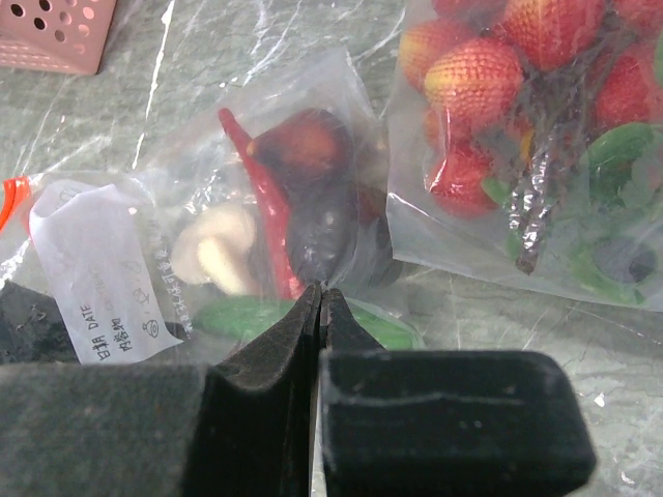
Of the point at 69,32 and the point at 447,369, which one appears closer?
the point at 447,369

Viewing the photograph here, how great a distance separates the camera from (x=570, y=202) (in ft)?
0.49

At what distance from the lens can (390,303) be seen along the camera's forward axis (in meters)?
0.24

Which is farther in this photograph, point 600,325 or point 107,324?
point 107,324

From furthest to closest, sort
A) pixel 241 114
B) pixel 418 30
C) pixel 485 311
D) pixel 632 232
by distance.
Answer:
pixel 241 114
pixel 485 311
pixel 418 30
pixel 632 232

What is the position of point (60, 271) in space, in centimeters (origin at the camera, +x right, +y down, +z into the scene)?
(-14.3, 1.3, 20.7)

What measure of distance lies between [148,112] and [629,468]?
0.38m

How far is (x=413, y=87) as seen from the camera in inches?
7.60

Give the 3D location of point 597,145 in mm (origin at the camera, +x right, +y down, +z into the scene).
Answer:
(95, -37, 148)

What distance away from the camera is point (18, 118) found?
38.7cm

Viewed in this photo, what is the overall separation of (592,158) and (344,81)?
0.16 m

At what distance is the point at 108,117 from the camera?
1.121ft

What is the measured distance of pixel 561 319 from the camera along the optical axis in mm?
206

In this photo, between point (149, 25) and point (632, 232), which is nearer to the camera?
point (632, 232)

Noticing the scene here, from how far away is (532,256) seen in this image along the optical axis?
15.6 centimetres

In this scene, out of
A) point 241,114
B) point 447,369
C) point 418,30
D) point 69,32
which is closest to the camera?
point 447,369

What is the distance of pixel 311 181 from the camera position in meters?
0.23

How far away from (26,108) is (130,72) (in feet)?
0.43

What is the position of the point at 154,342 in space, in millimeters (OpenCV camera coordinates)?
(-106, 56, 234)

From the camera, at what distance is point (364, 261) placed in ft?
0.73

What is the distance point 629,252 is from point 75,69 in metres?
0.41

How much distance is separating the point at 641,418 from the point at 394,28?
25.3 cm
